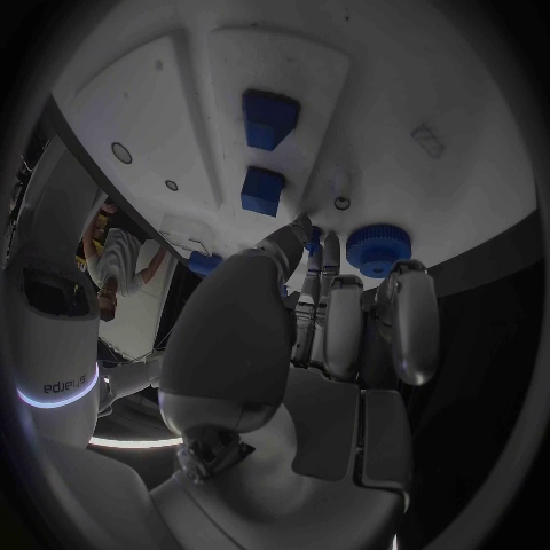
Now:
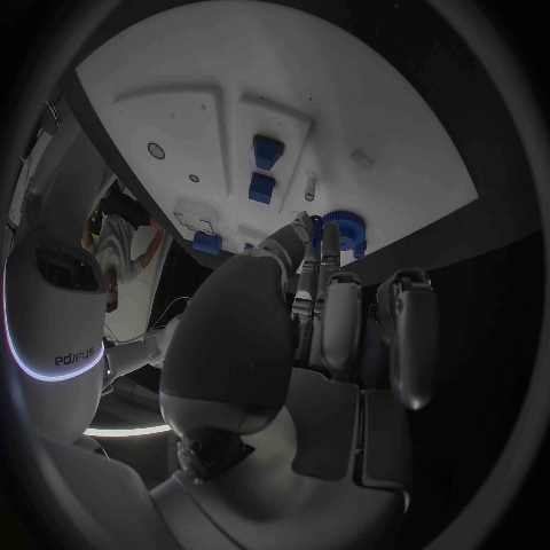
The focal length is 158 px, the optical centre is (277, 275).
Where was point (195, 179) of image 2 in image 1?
[173, 186]
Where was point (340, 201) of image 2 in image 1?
[384, 209]
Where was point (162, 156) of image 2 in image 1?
[129, 159]
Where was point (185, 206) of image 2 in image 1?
[171, 223]
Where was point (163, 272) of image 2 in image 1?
[171, 286]
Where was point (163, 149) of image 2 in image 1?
[128, 149]
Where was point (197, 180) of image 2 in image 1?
[176, 188]
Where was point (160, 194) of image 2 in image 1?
[145, 209]
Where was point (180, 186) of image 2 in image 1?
[161, 197]
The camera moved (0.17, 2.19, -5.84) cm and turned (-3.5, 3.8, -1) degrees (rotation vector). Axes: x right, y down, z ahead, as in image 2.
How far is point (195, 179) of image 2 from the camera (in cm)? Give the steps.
In image 1: (173, 186)
Lens distortion: too large to triangulate
Depth ≈ 15.8 cm
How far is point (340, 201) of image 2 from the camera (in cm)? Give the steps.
In image 1: (384, 209)
Lens distortion: too large to triangulate
Depth ≈ 15.5 cm
